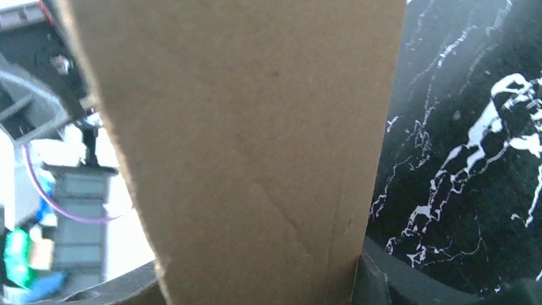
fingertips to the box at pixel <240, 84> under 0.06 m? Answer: no
